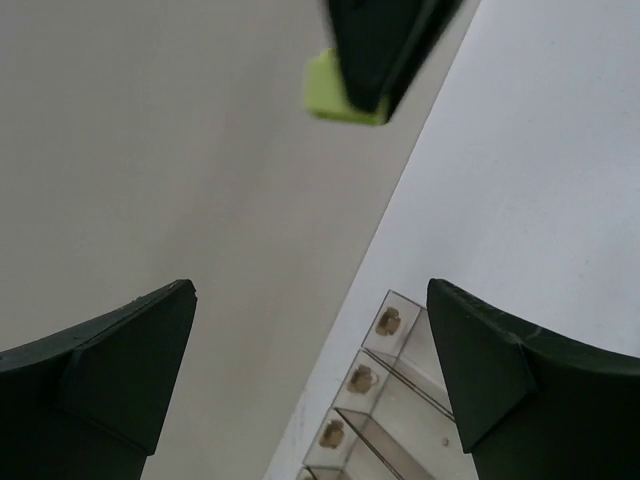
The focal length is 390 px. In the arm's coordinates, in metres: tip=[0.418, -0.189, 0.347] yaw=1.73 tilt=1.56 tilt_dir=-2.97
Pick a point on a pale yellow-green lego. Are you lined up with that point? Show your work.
Pale yellow-green lego: at (325, 95)
Spot straight below the gripper: (596, 425)
Error right in the picture ≈ 0.039 m, ignoring height (the point only appears left of the landing spot because of the viewpoint)
Error up in the picture ≈ 0.059 m
Picture right, in the arm's axes = (cos(yaw), sin(yaw)) = (cos(1.73), sin(1.73)) = (-0.159, 0.987)
Picture up, in the arm's axes = (-sin(yaw), cos(yaw)) = (-0.987, -0.159)
Move = error right × picture right + error up × picture up = 0.039 × (-0.159, 0.987) + 0.059 × (-0.987, -0.159) = (-0.064, 0.029) m
Target = tip + move = (0.418, -0.189) + (-0.064, 0.029) = (0.354, -0.160) m
Distance to move = √((-0.064)² + 0.029²) = 0.070 m
Lined up (within 0.02 m)? 0.070 ≥ 0.02, so no
